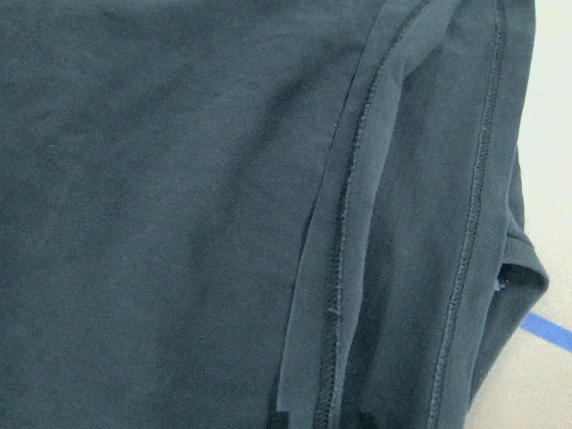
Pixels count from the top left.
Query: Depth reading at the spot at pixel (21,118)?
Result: about 19.8 cm
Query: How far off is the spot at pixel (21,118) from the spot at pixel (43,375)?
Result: about 11.9 cm
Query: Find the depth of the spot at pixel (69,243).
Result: about 18.3 cm
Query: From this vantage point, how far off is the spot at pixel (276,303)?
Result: about 18.6 cm
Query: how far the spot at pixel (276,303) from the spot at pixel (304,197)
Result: about 5.3 cm
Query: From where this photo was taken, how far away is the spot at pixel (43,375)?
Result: about 16.7 cm
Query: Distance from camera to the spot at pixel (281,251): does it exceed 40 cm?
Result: nope
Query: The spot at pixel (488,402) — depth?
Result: about 18.9 cm
